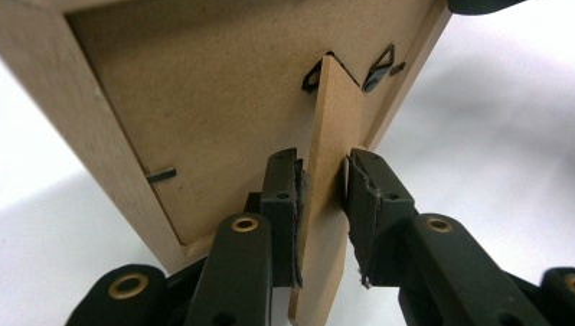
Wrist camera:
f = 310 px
(1) Am I right that the spot at (369,240) is closer to the camera than the spot at (353,292), or not? (yes/no)
Solution: yes
(2) How far back from the lens is the spot at (56,271) (centimetres)?
Solution: 12.7 centimeters
(3) Are the camera and the spot at (425,235) separated by more than 4 centimeters? (yes/no)
Solution: yes
(4) What's the z-distance of the spot at (507,152) from the camera (centimetres)?
Solution: 18.7 centimeters
(5) How far is the spot at (546,100) from me, looking through this camera (centimetres)?
Solution: 21.9 centimeters
(6) How far away from the viewer does the spot at (456,188) sit (centimetres)?
Solution: 16.8 centimeters
